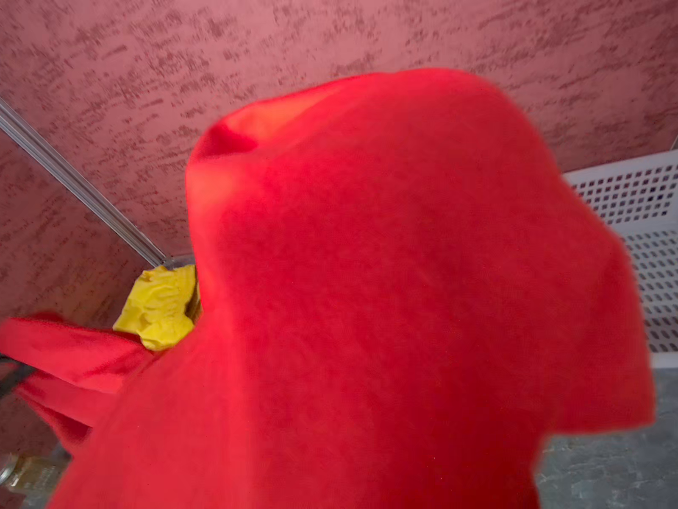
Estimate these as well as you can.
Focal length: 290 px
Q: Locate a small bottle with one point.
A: 21,471
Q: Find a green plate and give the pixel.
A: No green plate visible.
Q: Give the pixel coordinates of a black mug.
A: Not found.
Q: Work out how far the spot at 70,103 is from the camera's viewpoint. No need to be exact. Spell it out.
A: Fifty-two centimetres.
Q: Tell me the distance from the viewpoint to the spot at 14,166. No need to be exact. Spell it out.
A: Fifty-six centimetres.
